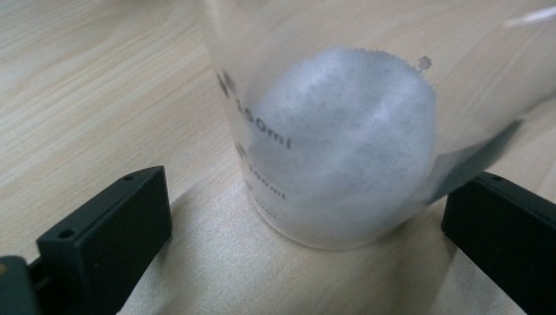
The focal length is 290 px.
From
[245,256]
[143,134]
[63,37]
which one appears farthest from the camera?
[63,37]

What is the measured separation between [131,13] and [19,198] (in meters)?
0.110

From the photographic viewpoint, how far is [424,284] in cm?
10.2

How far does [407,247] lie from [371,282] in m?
0.019

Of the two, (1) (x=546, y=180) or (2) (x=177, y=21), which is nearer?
(1) (x=546, y=180)

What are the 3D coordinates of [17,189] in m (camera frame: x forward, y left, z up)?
(0.110, 0.102, -0.012)

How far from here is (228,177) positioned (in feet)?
0.378

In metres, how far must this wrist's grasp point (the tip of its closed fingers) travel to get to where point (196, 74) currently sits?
0.074

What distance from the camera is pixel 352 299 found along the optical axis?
0.325 ft

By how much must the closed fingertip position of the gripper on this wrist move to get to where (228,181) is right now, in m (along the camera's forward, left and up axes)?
(0.001, 0.029, -0.002)

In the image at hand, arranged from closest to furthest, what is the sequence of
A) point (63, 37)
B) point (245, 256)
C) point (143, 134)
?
1. point (245, 256)
2. point (143, 134)
3. point (63, 37)

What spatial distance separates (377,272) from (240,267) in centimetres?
4.9

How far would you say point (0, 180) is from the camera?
110mm

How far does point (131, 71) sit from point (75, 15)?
0.059m

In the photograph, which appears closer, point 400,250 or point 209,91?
point 400,250

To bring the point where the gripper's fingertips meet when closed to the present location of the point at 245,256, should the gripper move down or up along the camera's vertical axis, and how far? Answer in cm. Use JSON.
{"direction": "down", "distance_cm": 2.8}

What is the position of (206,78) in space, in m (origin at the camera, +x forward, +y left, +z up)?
(0.139, 0.035, 0.039)

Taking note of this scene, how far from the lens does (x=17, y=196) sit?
11.0 cm

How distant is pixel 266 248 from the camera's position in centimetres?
10.4

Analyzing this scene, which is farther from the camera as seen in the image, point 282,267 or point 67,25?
point 67,25

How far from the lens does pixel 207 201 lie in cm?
11.1

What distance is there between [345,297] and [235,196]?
5.4 cm

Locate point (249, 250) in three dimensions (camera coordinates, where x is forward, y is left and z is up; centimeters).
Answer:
(10.3, 1.0, -3.3)

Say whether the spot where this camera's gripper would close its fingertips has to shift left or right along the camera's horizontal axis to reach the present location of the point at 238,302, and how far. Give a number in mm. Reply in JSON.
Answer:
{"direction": "left", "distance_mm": 24}

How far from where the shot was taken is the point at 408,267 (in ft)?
0.340

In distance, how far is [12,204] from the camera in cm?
10.9
